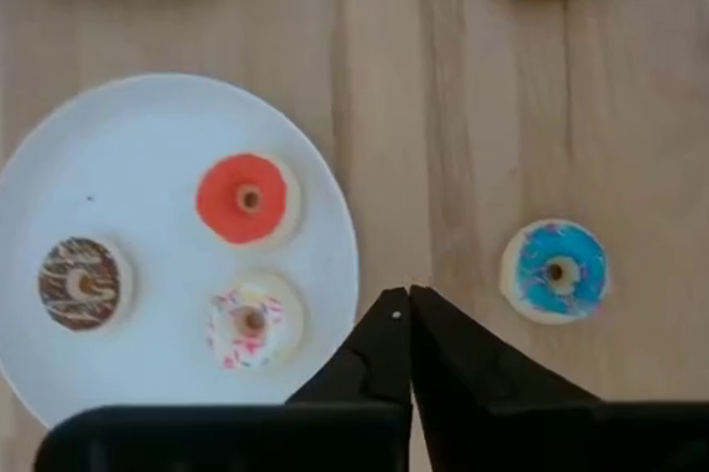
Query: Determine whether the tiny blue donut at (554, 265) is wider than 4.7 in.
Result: Nope
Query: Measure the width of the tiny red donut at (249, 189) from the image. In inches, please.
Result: ~2.0 in
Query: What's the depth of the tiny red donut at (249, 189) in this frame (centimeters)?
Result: ~23.5 cm
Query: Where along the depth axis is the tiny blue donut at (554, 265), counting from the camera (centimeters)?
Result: ~22.3 cm
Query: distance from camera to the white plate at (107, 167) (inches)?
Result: ~10.1 in
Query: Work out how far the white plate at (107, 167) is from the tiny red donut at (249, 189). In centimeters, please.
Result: ~8.6 cm
